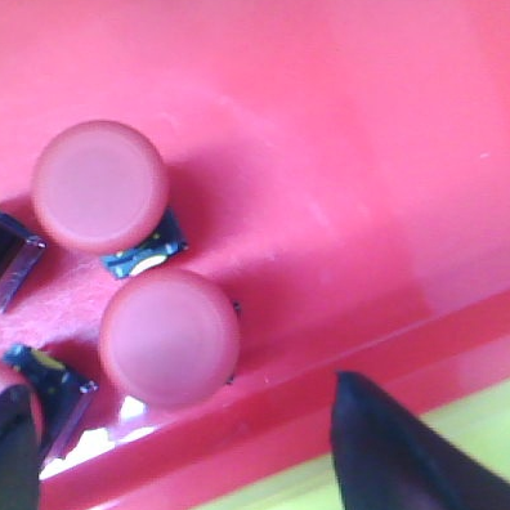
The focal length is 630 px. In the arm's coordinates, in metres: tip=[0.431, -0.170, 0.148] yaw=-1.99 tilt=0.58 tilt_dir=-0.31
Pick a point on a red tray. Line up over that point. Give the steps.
Red tray: pixel (350, 113)
Going straight down, the gripper lands at: (218, 412)
Offset right in the picture ~ 0.056 m
Offset up in the picture ~ 0.113 m
Picture right, in the arm's axes = (cos(yaw), sin(yaw)) = (cos(-1.99), sin(-1.99)) = (-0.407, -0.913)
Picture up, in the arm's axes = (-sin(yaw), cos(yaw)) = (0.913, -0.407)
Move = offset right * picture right + offset up * picture up = 0.056 * (-0.407, -0.913) + 0.113 * (0.913, -0.407) = (0.080, -0.097) m
New position = tip + move = (0.431, -0.170) + (0.080, -0.097) = (0.511, -0.267) m
Length of the move = sqrt(0.080**2 + (-0.097)**2) = 0.126 m
Lined up before moving (within 0.02 m)? 0.126 >= 0.02, so no
